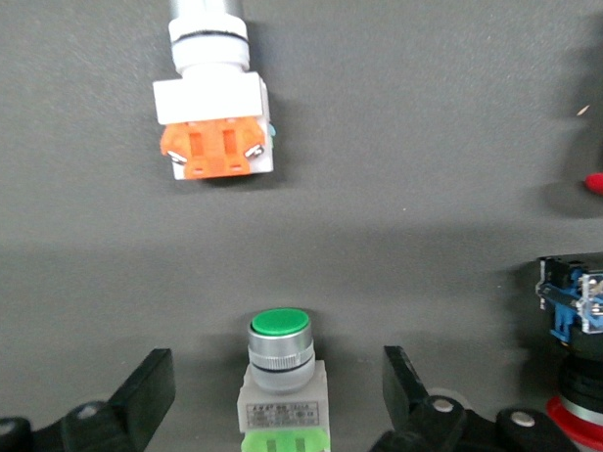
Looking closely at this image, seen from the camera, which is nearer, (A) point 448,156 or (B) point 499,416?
(B) point 499,416

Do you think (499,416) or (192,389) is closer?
(499,416)

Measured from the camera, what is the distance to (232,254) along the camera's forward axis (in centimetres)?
16.9

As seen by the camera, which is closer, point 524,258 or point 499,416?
point 499,416

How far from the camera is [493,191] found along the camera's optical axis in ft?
0.534

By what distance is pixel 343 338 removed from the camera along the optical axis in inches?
6.91

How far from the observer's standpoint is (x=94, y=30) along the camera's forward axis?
0.502 feet

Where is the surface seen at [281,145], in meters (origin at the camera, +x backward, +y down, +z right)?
(-0.160, -0.034, -0.008)

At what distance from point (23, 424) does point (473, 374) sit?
6.88 inches

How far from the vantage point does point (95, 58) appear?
0.508ft

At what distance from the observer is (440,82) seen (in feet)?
0.510

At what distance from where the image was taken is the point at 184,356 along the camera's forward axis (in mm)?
177

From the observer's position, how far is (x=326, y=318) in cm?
17.4

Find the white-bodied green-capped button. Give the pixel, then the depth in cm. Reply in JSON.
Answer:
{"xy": [282, 384], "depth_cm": 15.3}

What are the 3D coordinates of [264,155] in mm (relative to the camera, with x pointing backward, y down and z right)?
(-138, -26, -13)

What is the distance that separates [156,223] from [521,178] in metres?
0.159

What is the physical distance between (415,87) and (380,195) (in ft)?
0.152

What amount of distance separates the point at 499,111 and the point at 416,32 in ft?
0.155
